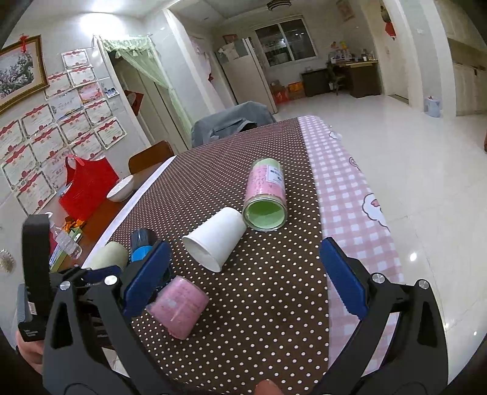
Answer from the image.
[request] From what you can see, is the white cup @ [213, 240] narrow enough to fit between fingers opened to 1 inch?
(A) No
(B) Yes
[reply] (A) No
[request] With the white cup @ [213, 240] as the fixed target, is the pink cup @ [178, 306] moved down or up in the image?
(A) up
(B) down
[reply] (A) up
